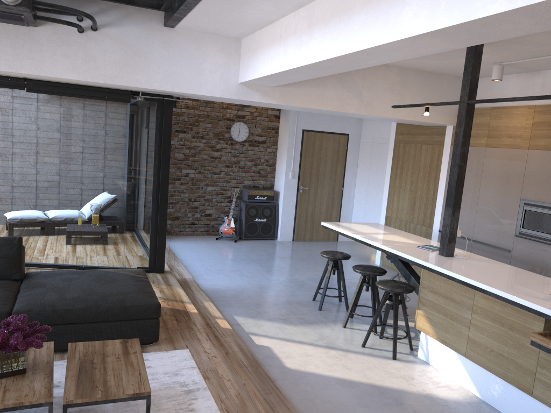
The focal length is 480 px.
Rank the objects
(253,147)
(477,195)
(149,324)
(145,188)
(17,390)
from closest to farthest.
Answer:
(17,390) < (149,324) < (145,188) < (477,195) < (253,147)

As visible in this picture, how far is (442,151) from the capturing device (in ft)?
21.4

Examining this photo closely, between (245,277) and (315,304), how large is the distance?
1226 mm

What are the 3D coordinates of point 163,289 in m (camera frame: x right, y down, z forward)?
(-1.18, 0.80, 5.03)

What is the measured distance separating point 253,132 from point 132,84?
175 inches

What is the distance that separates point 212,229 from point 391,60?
20.7ft

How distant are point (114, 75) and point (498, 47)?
362 cm

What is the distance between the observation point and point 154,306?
11.8ft

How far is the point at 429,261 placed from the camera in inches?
166

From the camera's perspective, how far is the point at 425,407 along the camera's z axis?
350cm

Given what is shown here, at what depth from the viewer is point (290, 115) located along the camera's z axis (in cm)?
872

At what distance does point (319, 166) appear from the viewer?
9111mm

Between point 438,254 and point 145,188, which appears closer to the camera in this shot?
point 438,254

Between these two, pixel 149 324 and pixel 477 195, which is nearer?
pixel 149 324

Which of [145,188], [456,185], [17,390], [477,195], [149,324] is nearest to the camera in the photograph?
[17,390]

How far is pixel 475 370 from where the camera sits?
12.3 feet

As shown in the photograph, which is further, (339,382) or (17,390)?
(339,382)

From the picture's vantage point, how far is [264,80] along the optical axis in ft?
15.4

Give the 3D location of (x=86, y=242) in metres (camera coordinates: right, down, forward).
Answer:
(-2.17, 0.33, 5.50)

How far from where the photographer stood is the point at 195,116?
8.52 metres

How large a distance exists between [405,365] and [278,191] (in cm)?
536

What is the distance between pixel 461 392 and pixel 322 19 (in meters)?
3.04

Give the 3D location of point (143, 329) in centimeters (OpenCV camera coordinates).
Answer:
(-99, 88, 361)
